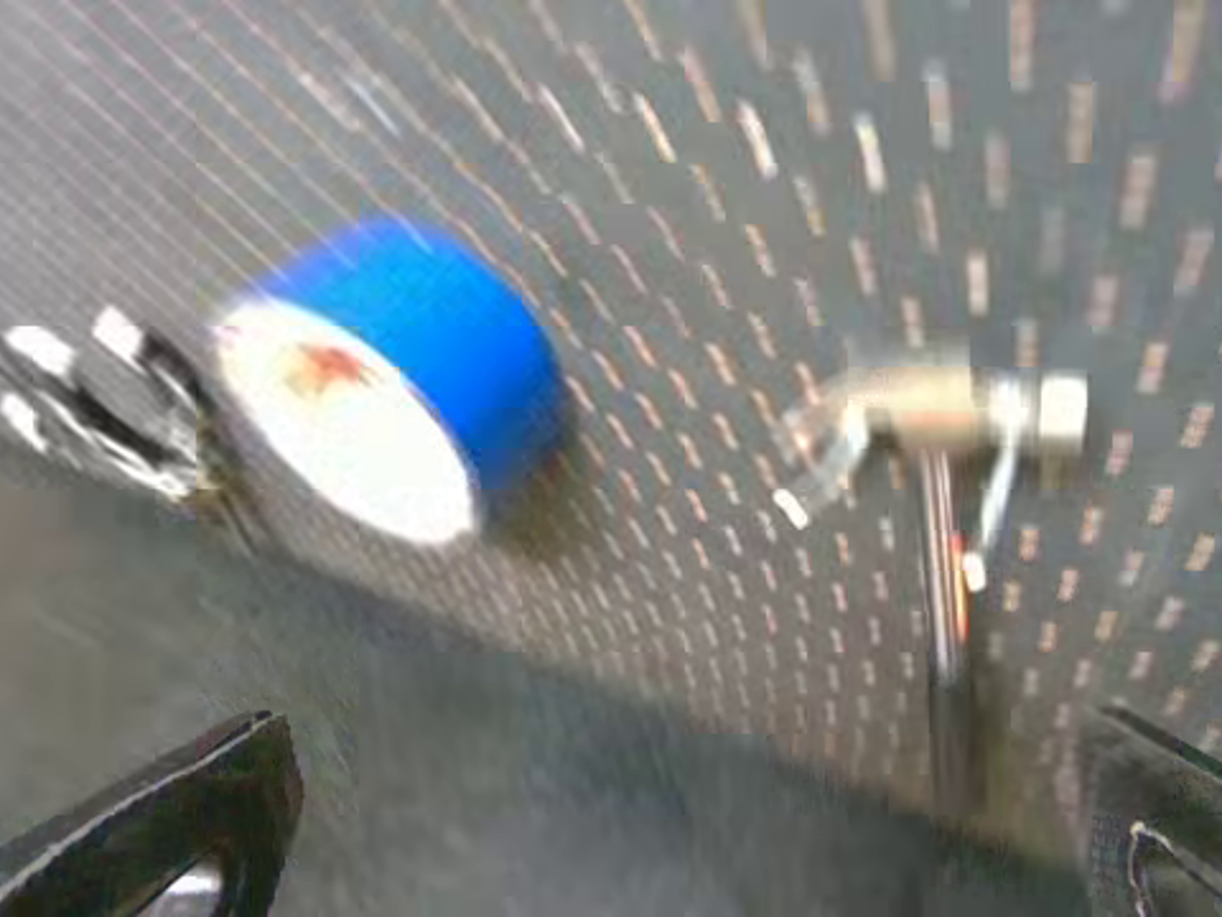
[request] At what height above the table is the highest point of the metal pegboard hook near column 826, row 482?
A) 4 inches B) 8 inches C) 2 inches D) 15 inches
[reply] B)
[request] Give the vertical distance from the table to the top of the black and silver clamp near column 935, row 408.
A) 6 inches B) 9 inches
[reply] B)
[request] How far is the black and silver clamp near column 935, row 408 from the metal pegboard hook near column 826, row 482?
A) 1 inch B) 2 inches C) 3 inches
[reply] B)
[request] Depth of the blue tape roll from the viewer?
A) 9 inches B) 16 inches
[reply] A)
